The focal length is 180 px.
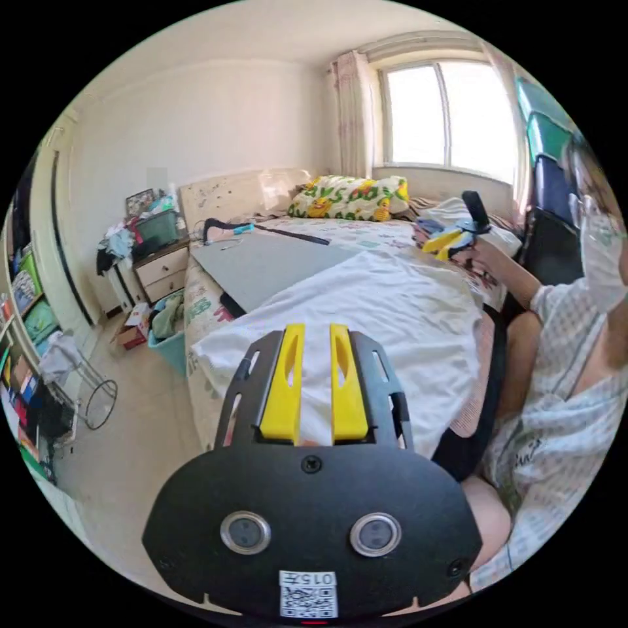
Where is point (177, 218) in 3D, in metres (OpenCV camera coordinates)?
(-1.515, -1.106, 1.479)

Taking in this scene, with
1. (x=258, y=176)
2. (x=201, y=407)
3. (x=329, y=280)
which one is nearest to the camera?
(x=201, y=407)

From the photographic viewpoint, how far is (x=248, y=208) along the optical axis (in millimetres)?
2027

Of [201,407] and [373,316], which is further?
[373,316]

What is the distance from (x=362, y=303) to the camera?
0.375 meters

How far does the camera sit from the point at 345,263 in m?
0.573

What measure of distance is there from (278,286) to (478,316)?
1.641ft

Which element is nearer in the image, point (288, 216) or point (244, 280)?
point (244, 280)

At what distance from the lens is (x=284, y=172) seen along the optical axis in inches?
81.12

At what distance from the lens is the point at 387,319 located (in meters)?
0.329

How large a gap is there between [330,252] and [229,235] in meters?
1.226

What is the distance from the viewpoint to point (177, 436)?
23.86 inches

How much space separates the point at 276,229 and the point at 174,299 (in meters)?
0.931

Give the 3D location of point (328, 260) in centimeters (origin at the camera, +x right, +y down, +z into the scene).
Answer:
(4.1, -20.9, 62.7)

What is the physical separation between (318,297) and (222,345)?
225 mm

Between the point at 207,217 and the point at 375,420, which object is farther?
the point at 207,217

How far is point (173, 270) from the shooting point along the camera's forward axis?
1.424 m

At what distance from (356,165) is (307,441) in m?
2.747

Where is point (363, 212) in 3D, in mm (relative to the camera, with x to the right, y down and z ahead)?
(398, -902, 1378)

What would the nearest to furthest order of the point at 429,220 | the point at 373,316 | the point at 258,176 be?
the point at 373,316
the point at 429,220
the point at 258,176

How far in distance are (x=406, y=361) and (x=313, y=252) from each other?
23.56 inches

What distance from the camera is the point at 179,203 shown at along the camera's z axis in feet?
4.961

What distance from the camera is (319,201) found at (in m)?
1.582
